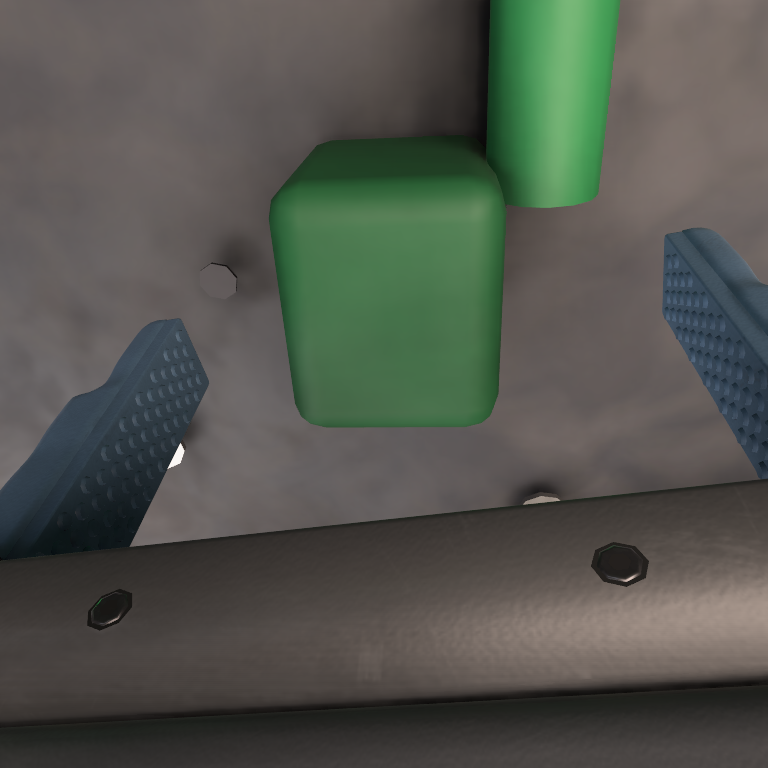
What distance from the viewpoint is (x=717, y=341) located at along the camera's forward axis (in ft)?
0.366

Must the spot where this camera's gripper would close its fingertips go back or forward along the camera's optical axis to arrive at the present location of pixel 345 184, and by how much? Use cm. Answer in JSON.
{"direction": "back", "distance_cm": 2.2}

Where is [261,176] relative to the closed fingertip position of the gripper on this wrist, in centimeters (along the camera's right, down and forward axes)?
(-4.2, -4.3, 3.4)

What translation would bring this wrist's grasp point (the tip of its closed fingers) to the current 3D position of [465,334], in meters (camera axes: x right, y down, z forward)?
(0.010, 0.006, -0.013)

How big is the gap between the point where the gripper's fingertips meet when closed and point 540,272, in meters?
0.063

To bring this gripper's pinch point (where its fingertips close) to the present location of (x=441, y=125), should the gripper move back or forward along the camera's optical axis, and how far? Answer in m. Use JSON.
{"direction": "forward", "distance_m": 0.022}

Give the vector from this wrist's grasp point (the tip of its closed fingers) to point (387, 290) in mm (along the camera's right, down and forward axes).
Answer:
(-6, -3, -17)

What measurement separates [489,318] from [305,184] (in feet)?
0.156

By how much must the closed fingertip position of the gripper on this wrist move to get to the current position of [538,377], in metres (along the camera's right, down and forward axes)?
(0.045, 0.014, 0.067)

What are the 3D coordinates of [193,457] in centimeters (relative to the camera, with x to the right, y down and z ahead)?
(-7.4, 2.9, 25.0)

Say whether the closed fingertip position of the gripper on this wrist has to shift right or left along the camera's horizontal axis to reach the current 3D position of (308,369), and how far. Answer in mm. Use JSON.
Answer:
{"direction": "left", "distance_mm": 24}

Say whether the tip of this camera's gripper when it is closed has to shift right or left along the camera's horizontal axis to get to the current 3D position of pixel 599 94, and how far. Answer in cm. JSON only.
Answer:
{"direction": "right", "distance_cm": 3.7}

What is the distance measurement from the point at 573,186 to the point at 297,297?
64 mm

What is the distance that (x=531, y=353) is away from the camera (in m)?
0.213

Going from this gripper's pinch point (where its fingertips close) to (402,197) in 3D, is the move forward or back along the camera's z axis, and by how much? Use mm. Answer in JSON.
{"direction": "back", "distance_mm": 24}

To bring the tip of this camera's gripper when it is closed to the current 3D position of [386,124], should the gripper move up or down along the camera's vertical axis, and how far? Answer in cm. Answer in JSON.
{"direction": "up", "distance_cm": 5.4}

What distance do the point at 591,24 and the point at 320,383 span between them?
0.091m

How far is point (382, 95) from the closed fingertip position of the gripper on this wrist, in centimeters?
6.4

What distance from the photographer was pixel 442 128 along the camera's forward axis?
17.4 cm

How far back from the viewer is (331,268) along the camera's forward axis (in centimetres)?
13.3
